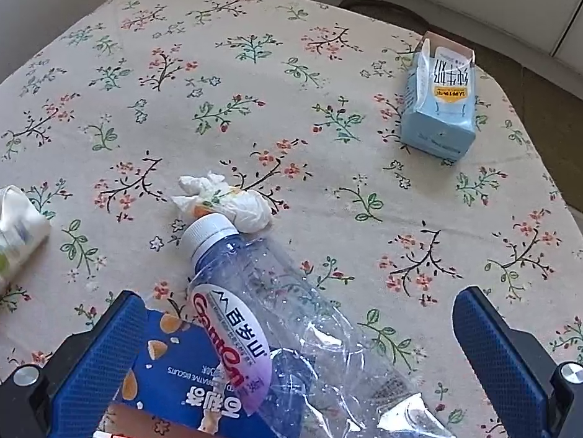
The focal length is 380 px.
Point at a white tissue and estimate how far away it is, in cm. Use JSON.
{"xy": [209, 194], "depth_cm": 22.2}
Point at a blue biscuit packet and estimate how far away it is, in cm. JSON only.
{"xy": [171, 379], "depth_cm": 16.6}
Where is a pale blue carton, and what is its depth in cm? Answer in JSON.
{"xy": [440, 92], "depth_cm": 27.3}
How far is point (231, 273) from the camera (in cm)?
16.9
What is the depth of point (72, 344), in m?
0.074
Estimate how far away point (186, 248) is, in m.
0.190
